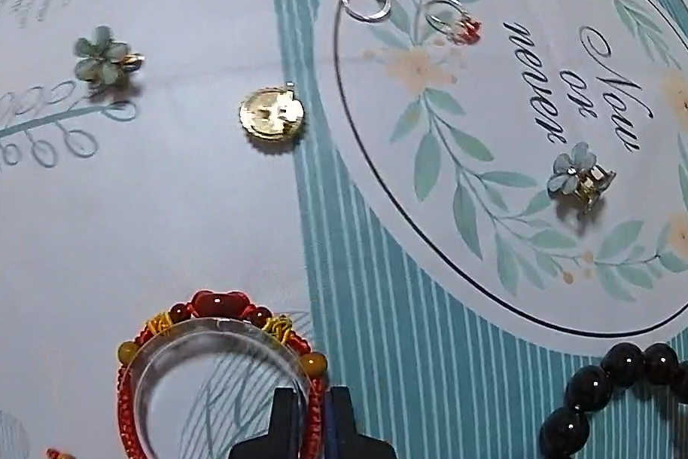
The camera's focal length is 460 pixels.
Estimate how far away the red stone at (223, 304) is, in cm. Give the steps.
True size ≈ 1.6 cm
Edge pixels: (191, 303), (248, 305)
Apparent size = sqrt((248 - 191)^2 + (305 - 303)^2) = 57 px
Depth = focal length * true size / apparent size = 460 * 1.6 / 57 = 12.9 cm
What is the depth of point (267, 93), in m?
0.136
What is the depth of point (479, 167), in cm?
13.9
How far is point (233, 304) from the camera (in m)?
0.128
